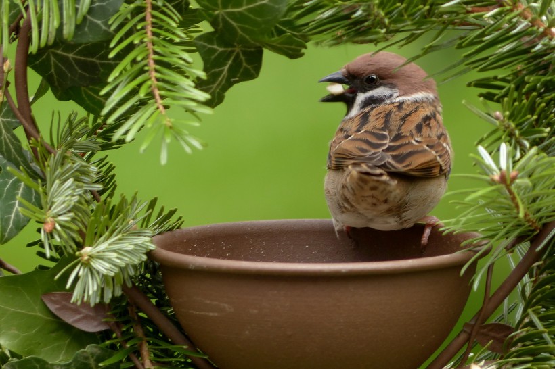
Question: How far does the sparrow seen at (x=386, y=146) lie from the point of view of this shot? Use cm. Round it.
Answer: about 50 cm

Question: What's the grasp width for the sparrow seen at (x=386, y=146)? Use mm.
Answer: about 58 mm

